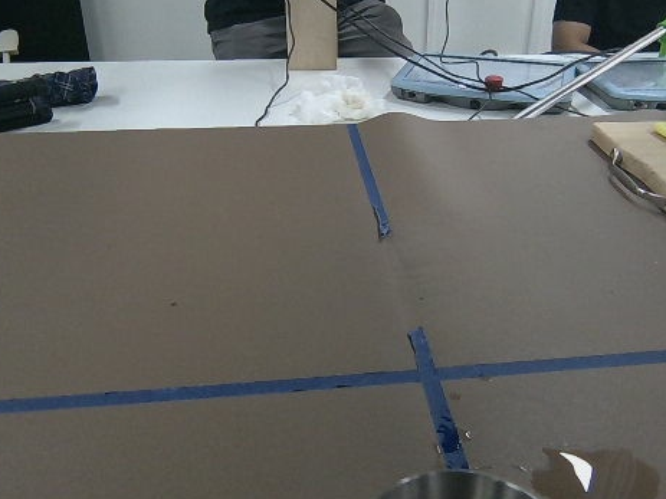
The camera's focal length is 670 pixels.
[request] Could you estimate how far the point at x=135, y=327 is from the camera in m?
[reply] ~0.404 m
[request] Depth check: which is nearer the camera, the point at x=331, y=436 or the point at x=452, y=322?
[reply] the point at x=331, y=436
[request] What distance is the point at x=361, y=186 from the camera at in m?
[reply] ~0.572 m
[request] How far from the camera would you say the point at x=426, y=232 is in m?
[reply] ~0.500 m
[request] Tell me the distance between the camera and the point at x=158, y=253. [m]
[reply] ~0.478 m
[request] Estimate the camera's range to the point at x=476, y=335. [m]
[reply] ~0.390 m
